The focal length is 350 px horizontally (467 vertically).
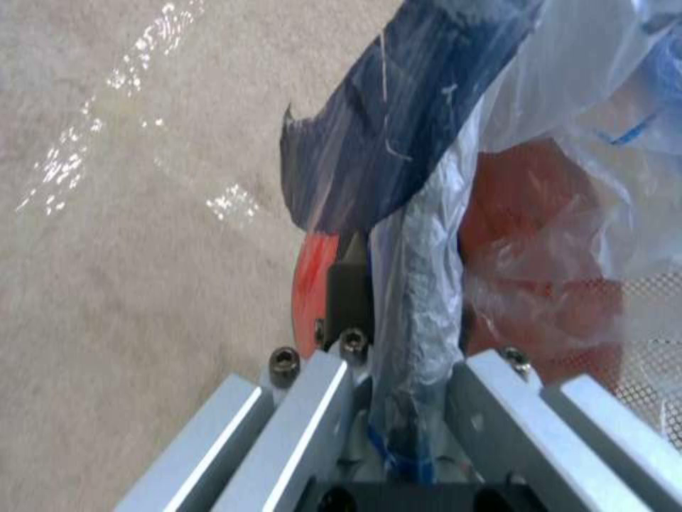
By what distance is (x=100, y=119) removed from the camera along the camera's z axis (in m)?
0.407

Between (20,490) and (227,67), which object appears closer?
(20,490)

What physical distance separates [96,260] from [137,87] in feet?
0.565

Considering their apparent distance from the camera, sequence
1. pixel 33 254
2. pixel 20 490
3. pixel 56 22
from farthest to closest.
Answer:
pixel 56 22, pixel 33 254, pixel 20 490

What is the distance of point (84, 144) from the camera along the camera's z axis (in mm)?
394

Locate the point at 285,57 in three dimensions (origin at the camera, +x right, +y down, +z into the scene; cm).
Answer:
(-8.5, -22.6, 52.8)

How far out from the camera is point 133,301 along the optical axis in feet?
1.243

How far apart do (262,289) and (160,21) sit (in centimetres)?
30.6

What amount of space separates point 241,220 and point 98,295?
6.56 inches

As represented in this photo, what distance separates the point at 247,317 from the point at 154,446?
0.454ft

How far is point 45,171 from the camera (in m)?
0.374

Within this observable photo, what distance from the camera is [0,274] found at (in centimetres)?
34.0

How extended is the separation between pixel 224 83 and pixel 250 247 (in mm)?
182

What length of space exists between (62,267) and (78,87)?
165 millimetres

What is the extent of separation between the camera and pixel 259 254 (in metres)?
0.446

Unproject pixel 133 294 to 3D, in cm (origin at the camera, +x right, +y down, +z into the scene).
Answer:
(-22.9, 3.2, 38.1)

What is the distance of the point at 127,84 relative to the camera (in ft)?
1.402

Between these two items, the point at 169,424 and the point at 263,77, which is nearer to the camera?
the point at 169,424

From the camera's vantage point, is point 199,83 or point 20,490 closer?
point 20,490

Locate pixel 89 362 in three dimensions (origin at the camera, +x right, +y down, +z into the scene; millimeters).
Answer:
(-257, 82, 351)

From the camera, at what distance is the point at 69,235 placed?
0.369m

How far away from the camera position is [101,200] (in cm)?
38.9

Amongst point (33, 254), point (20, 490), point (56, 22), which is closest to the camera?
point (20, 490)
